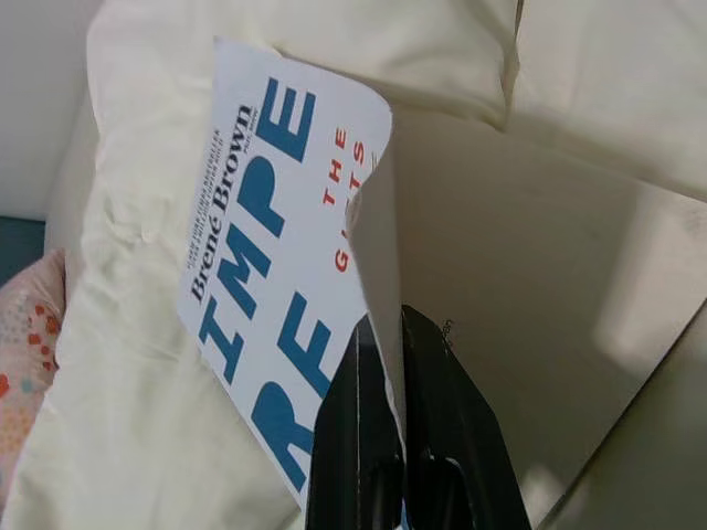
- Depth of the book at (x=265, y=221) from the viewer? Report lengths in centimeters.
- ~16.8 cm
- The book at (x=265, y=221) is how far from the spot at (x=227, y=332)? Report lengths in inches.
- ~2.1 in
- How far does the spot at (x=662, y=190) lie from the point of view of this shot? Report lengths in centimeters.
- ~9.6 cm
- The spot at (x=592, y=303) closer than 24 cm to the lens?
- Yes
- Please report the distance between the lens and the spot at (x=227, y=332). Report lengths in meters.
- ~0.186 m
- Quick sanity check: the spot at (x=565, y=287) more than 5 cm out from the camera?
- Yes
